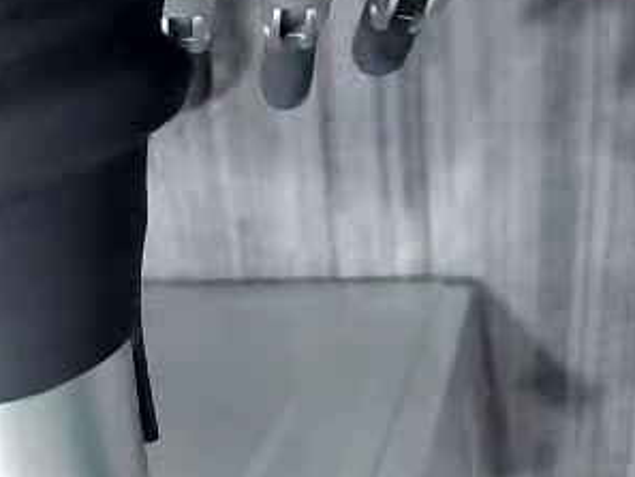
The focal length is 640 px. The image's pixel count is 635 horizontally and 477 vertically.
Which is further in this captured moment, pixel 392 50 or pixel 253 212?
pixel 253 212

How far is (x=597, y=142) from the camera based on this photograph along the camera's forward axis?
598 mm

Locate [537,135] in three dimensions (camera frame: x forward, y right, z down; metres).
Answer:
(0.605, 0.183, -0.088)

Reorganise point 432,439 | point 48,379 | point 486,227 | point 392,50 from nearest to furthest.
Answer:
1. point 48,379
2. point 392,50
3. point 432,439
4. point 486,227

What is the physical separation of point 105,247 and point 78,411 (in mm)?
19

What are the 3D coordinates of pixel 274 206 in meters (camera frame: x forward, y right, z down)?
(0.677, -0.046, -0.033)

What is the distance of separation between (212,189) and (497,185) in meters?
0.274

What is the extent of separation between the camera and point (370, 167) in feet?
2.109

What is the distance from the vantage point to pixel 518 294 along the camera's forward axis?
659 mm

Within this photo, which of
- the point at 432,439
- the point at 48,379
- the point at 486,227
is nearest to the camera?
the point at 48,379

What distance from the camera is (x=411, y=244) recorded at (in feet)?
2.175

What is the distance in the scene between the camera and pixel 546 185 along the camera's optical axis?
618mm

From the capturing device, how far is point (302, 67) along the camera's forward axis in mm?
185

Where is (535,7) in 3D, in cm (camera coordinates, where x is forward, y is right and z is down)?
(57.1, 17.0, -18.6)

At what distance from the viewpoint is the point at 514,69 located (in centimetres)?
59.1

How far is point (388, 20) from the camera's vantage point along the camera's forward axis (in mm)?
169

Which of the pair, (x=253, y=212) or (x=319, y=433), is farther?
(x=253, y=212)

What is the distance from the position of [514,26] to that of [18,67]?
583 mm

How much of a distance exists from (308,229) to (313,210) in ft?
0.070

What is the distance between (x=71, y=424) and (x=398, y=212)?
0.597 m

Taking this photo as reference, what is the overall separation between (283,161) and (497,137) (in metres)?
0.194

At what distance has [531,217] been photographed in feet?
2.071
